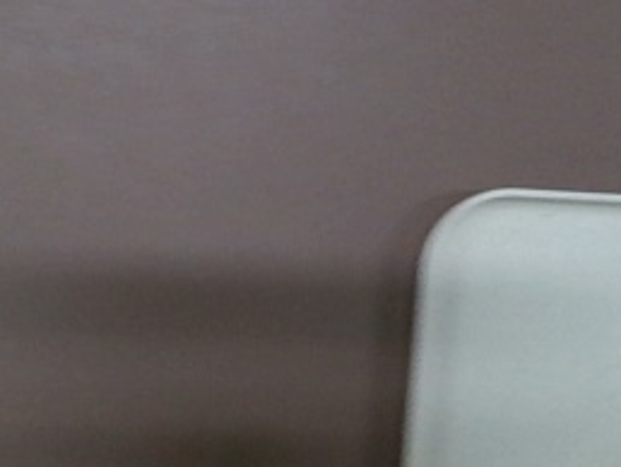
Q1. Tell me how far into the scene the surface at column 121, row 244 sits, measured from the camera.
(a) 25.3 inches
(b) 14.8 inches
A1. b

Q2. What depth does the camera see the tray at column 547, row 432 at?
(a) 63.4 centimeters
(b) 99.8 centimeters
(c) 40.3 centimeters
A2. c

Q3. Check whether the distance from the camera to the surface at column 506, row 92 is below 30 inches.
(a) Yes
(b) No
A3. a

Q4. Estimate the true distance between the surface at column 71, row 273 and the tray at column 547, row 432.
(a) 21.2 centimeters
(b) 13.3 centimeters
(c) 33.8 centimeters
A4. a

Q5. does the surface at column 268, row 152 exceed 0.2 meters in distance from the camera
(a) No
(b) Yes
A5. b

